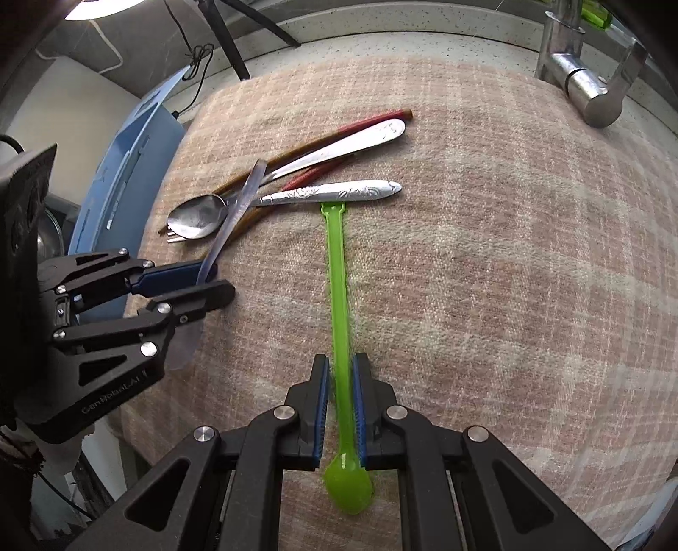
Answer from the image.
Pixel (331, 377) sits 123 mm from the camera.
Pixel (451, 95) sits 123 mm from the camera.
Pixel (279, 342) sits 136 mm from the camera.
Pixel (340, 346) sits 121 mm from the camera.
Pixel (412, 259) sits 119 mm from the camera.
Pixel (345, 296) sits 126 mm from the camera.
